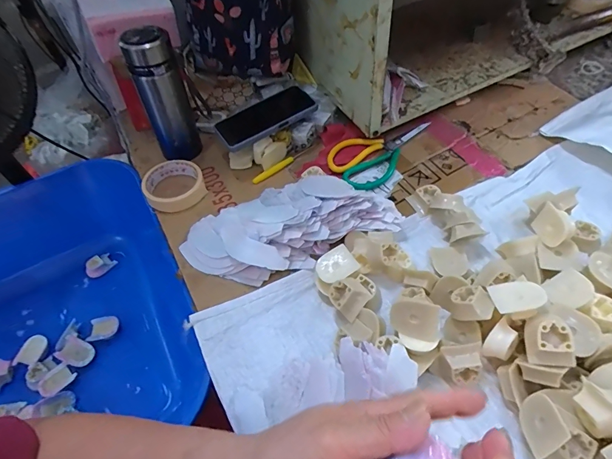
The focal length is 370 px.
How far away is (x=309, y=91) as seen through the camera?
63.9cm

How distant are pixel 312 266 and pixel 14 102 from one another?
53.6 centimetres

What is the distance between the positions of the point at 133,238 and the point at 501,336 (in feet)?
2.377

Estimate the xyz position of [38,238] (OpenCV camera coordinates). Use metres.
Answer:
(-0.554, 0.019, 0.767)

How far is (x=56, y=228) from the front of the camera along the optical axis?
77.4 cm

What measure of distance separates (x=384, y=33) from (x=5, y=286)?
2.759ft

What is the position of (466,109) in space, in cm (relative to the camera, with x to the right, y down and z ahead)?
(28.6, -21.3, 65.9)

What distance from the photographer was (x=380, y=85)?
1.706 feet

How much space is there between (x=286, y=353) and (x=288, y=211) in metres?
0.178

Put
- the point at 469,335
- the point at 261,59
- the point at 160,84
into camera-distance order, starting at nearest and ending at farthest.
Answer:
the point at 469,335 → the point at 160,84 → the point at 261,59

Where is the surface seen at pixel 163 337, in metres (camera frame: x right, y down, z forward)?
(-0.261, 0.197, 0.677)

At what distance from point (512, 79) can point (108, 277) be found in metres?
0.890

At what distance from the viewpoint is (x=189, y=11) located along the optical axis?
564mm

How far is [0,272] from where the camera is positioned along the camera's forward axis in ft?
2.453

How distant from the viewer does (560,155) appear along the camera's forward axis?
1.905 ft

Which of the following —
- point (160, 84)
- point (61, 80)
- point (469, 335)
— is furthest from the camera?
point (61, 80)

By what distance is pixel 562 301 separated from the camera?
385mm

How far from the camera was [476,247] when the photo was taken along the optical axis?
503 millimetres

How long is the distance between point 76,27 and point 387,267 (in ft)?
2.074

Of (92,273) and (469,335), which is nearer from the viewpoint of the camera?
(469,335)

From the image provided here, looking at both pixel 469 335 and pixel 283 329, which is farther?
pixel 283 329

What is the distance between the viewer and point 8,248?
748 millimetres

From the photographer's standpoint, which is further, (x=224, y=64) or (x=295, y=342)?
(x=224, y=64)
